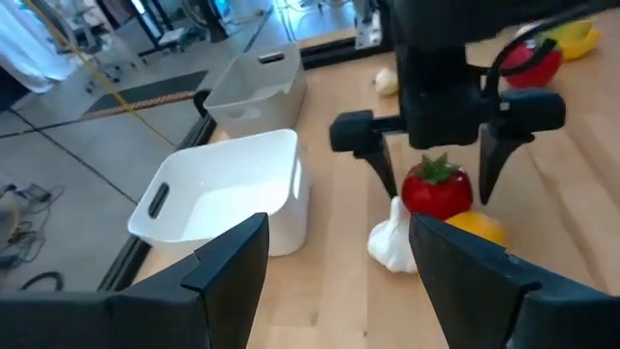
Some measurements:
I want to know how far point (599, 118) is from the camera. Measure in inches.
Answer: Roughly 14.4 inches.
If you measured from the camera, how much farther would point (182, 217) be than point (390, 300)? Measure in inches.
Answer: Roughly 5.7 inches.
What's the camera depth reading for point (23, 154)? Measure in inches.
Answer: Roughly 120.3 inches.
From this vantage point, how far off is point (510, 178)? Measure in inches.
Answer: Roughly 13.6 inches.
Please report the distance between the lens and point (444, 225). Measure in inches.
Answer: Roughly 3.7 inches.
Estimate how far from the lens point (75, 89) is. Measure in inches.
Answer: Roughly 154.2 inches.
